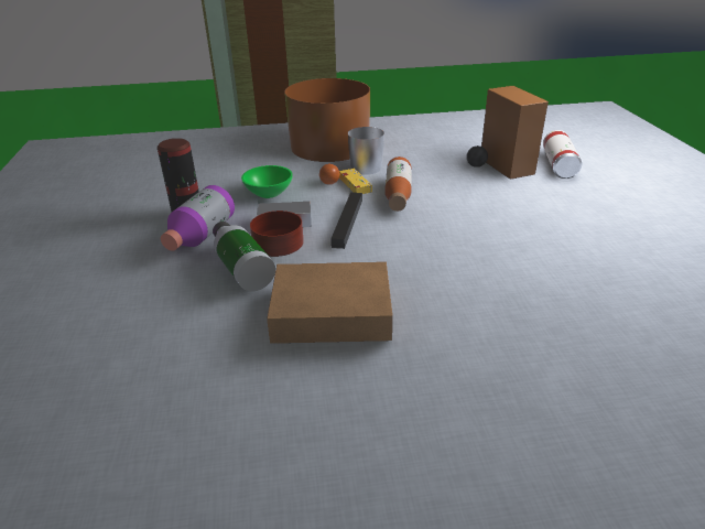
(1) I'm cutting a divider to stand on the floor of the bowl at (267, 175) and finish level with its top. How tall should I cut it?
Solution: 3.3 centimetres
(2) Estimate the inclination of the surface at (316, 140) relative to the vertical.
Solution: 2°
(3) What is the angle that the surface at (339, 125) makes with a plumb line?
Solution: 1°
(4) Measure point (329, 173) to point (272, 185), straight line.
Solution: 11.9 centimetres
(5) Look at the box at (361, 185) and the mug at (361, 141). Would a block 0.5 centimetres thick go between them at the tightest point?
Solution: yep
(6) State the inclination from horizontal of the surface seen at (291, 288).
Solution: 0°
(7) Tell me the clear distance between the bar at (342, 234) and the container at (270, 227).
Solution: 4.7 centimetres
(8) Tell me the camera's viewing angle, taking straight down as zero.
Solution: 56°
